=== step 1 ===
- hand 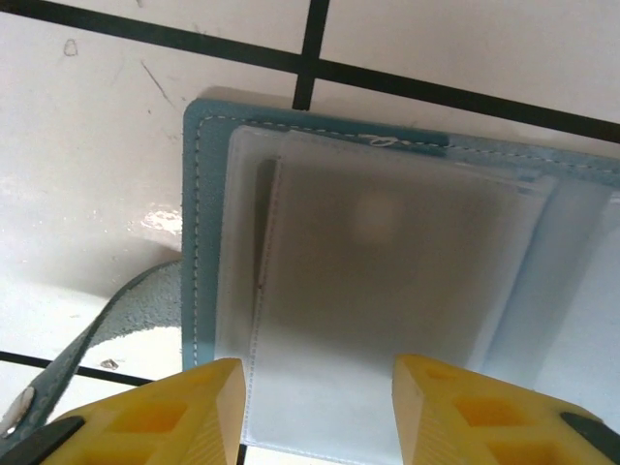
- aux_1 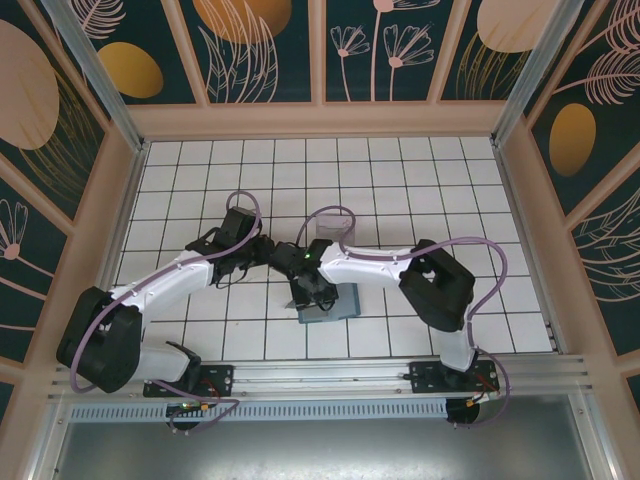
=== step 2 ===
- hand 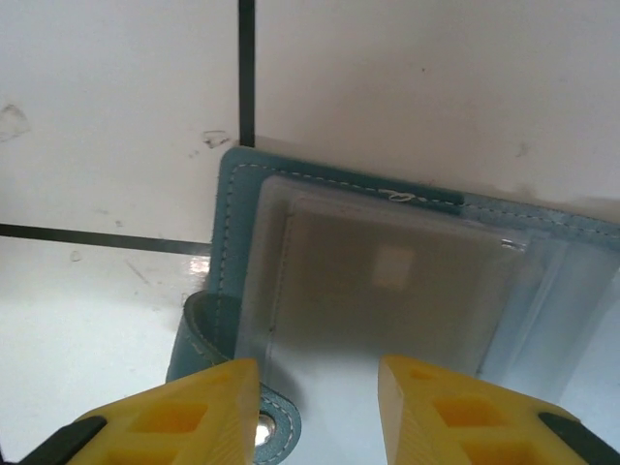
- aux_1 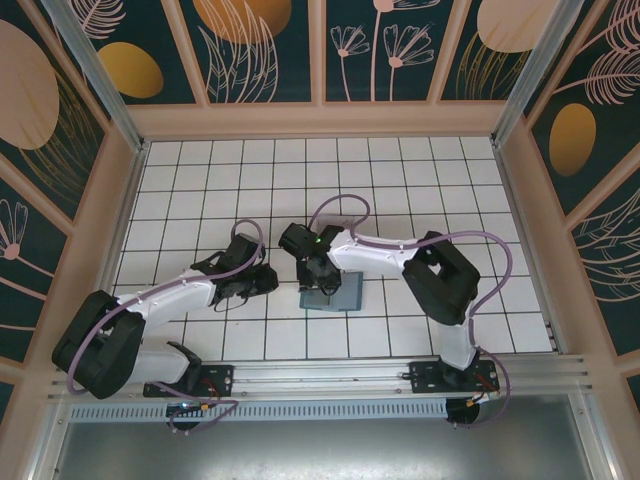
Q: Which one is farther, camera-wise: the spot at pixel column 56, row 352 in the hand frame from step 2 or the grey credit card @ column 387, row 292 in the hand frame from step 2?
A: The spot at pixel column 56, row 352 in the hand frame from step 2 is further.
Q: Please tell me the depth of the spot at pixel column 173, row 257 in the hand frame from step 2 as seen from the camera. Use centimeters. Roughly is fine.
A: Estimated at 11 cm.
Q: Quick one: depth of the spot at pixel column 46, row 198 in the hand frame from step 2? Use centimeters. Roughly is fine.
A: The depth is 11 cm.
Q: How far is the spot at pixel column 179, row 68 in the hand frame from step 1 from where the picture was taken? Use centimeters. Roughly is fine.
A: That's 8 cm.
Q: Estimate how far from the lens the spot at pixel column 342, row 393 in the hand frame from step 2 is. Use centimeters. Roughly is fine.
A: Somewhere near 11 cm.
